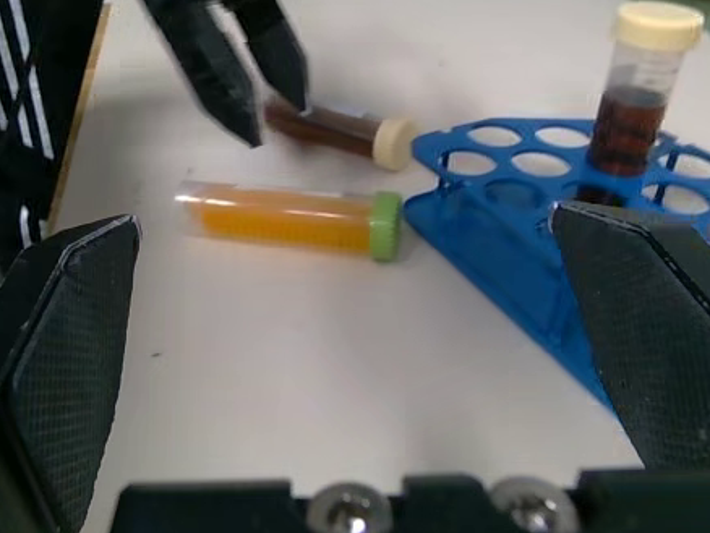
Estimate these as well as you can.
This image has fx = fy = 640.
Looking at this photo, what's the depth of pixel column 341, row 412, in cm?

24.8cm

depth check: pixel column 616, row 200 vs pixel column 302, row 509, which is farther

pixel column 616, row 200

Is it more than 50cm from the camera to pixel column 475, row 294? True or false?

false

Guess how far pixel column 409, row 498 is from the lens. (in cm)

5.1cm

How far does pixel column 675, row 315 lie from the point of view of this shot, in cm?

7.6cm

I'm wondering how far pixel column 616, row 200 is from pixel column 675, row 315. (in cm)

24.2cm

how far away is pixel column 341, row 412 from pixel column 475, row 294
(in cm)

9.2cm

From this vantage point, how far off is pixel column 479, row 423, in cm?

24.8cm

